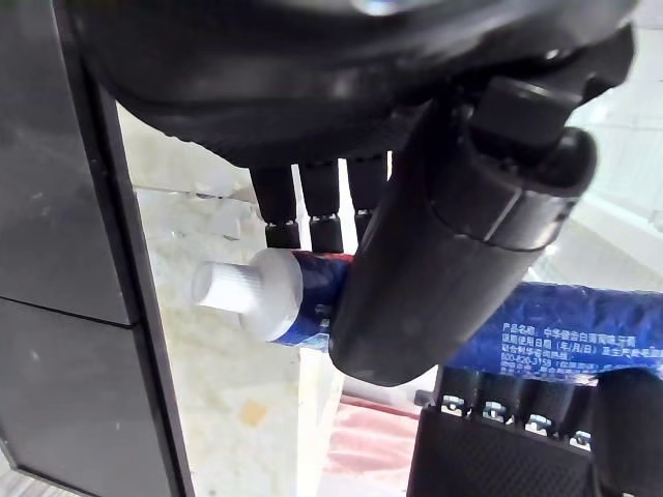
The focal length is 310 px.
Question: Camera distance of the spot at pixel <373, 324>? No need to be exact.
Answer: 7cm

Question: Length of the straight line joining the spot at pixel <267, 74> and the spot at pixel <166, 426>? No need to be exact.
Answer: 44cm

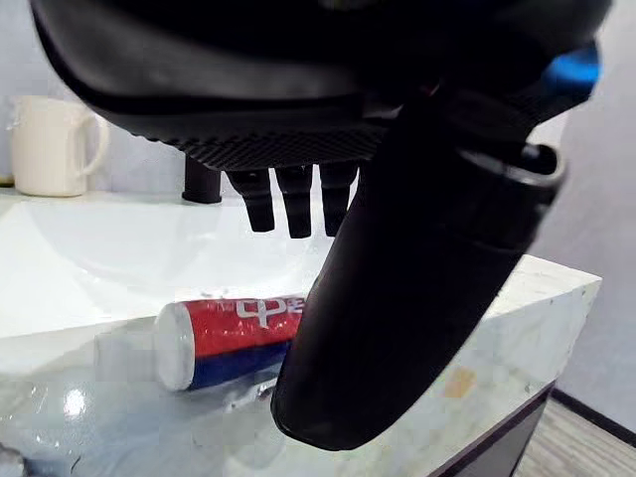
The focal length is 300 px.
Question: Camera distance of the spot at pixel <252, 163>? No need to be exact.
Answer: 8cm

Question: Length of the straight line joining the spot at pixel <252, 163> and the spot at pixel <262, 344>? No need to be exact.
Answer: 10cm

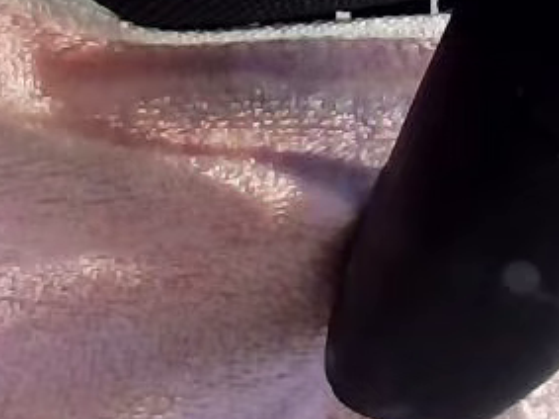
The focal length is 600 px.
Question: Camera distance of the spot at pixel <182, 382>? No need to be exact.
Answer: 9cm

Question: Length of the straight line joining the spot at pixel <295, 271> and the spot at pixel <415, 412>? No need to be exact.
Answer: 3cm

